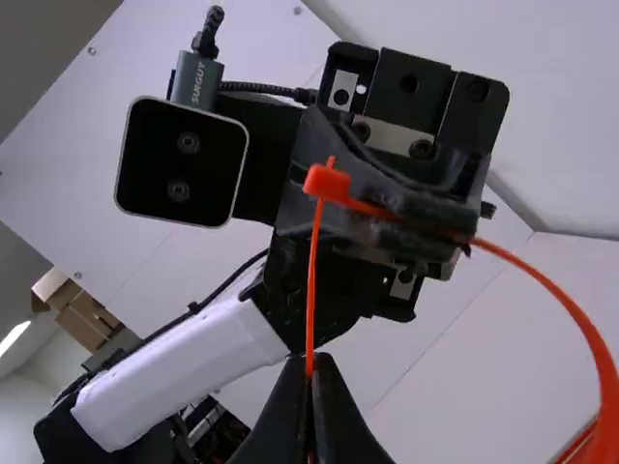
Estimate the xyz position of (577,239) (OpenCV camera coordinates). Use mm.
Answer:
(521, 5, 733)

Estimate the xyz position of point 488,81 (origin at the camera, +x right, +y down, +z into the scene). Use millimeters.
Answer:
(61, -53, 128)

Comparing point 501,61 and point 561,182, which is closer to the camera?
point 501,61

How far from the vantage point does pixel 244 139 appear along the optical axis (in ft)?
0.460

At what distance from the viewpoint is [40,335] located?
148.40 inches

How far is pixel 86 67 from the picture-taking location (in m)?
0.789

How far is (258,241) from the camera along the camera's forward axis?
83.1 cm

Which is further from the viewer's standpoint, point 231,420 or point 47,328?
point 47,328

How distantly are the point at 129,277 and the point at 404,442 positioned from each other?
2.152ft

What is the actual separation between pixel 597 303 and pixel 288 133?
64.7 cm

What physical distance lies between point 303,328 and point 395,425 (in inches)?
25.22

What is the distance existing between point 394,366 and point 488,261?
0.322 m

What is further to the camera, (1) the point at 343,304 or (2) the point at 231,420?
(2) the point at 231,420

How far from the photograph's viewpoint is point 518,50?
1.669 feet

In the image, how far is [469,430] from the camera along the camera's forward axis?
1.978ft

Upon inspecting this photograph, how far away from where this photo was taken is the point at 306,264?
0.478ft

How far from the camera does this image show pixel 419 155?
0.414 feet
